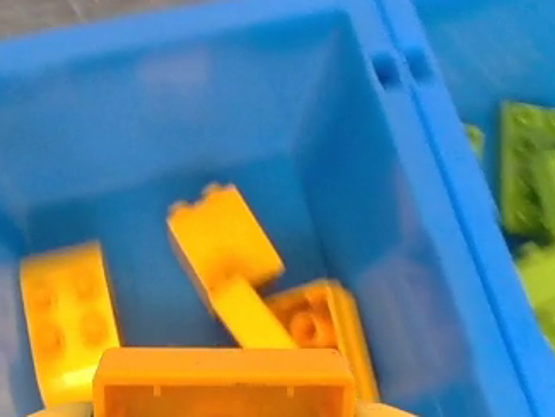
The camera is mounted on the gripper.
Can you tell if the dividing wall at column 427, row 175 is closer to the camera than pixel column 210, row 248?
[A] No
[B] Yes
[B] Yes
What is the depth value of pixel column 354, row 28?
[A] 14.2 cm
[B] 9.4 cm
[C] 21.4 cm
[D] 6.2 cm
[C] 21.4 cm
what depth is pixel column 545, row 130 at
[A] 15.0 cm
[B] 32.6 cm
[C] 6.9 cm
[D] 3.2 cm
[B] 32.6 cm
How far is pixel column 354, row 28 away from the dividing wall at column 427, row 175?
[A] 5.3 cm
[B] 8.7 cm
[A] 5.3 cm
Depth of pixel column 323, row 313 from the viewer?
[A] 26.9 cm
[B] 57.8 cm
[A] 26.9 cm
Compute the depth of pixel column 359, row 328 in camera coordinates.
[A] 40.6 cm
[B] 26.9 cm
[B] 26.9 cm
